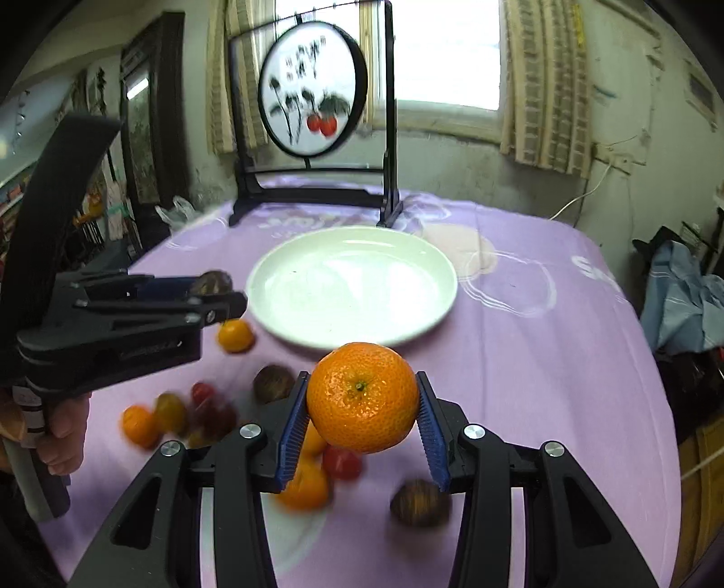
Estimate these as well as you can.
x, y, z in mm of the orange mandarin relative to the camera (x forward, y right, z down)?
(92, 0, 30)
